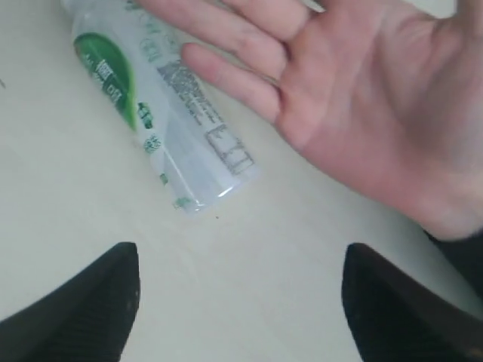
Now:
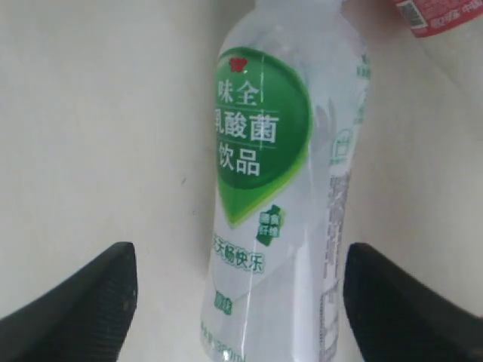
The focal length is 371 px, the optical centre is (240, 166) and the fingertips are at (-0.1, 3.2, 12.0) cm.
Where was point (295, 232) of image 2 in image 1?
[160, 109]
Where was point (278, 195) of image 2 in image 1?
[136, 97]
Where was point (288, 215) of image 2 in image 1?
[149, 102]
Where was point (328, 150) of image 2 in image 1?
[141, 55]
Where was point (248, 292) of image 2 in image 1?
[165, 160]
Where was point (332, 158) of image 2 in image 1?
[148, 58]
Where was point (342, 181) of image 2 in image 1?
[169, 67]
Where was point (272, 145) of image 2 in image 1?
[113, 74]
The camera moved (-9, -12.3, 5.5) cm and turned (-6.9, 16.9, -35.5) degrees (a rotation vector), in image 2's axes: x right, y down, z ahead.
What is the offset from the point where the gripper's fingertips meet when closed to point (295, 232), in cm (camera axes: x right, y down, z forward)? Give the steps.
In image 1: (160, 109)
Lens distortion: small
Without the rotation = (160, 109) rotated by (6.9, -16.9, 35.5) degrees = (108, -20)
Shift in y = -20 - 232 = -252 px
Pixels from centre = -20 - 166 = -186 px
Depth = (focal length · move down - pixels from centre · move ahead) / shift = (371 · (-12.3) - (-186) · 5.5) / (-252) = (-4563.3 - (-1023)) / (-252) = -3540.3 / (-252) = 14.0 cm
Right of the camera = (x - centre x) · depth / focal length = (295 - 240) · 14.0 / 371 = 2.1 cm
Down from the camera = (y - centre y) · depth / focal length = (232 - 166) · 14.0 / 371 = 2.5 cm
From the fingertips = (right, down, depth) - fingertips = (2.1, 2.5, 14.0) - (-0.1, 3.2, 12.0) = (2.2, -0.7, 2.0) cm
Is that point where the fingertips would close? no
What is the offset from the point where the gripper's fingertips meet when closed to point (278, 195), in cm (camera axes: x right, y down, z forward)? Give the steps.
In image 1: (136, 97)
Lens distortion: small
Without the rotation = (136, 97) rotated by (6.9, -16.9, 35.5) degrees = (92, -51)
Shift in y = -51 - 195 = -246 px
Pixels from centre = -51 - 166 = -217 px
Depth = (focal length · move down - pixels from centre · move ahead) / shift = (371 · (-12.3) - (-217) · 5.5) / (-246) = (-4563.3 - (-1193.5)) / (-246) = -3369.8 / (-246) = 13.7 cm
Right of the camera = (x - centre x) · depth / focal length = (278 - 240) · 13.7 / 371 = 1.4 cm
Down from the camera = (y - centre y) · depth / focal length = (195 - 166) · 13.7 / 371 = 1.1 cm
From the fingertips = (right, down, depth) - fingertips = (1.4, 1.1, 13.7) - (-0.1, 3.2, 12.0) = (1.5, -2.1, 1.7) cm
Is that point where the fingertips would close? no
